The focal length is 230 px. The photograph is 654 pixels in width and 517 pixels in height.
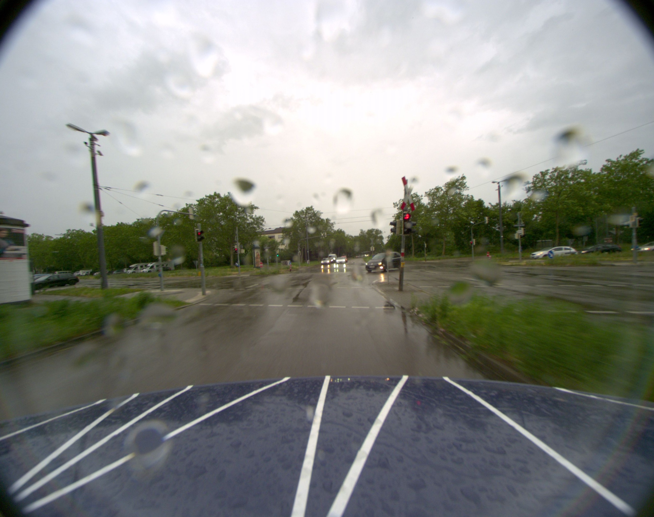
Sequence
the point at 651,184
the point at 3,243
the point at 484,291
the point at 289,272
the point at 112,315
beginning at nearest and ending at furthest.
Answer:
1. the point at 112,315
2. the point at 484,291
3. the point at 3,243
4. the point at 289,272
5. the point at 651,184

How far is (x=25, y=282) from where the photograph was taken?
35.9ft

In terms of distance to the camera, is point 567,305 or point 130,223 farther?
point 130,223

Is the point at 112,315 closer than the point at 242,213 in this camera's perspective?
Yes

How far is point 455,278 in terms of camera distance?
12690 mm

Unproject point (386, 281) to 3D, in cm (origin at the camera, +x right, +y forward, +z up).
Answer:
(334, 1324, -115)

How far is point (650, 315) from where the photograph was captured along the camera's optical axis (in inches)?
202

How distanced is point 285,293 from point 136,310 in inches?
215

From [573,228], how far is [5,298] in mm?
64229

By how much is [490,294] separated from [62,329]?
12.4 metres

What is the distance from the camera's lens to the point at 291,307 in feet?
25.6

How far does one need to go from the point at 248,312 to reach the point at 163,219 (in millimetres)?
65804

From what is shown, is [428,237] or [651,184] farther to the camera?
[428,237]

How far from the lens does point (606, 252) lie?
75.0ft

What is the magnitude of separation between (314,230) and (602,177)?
1925 inches

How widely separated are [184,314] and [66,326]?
2583mm

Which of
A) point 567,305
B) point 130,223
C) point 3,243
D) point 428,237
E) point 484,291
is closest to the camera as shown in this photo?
point 567,305

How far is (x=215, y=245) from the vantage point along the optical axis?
51.5 metres

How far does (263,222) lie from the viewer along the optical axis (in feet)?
161

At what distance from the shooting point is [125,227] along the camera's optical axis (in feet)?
226

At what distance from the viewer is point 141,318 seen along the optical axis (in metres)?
6.34

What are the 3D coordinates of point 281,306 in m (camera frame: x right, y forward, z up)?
(-1.60, 7.94, -1.58)

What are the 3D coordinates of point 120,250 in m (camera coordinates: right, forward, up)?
(-59.27, 65.63, 3.01)
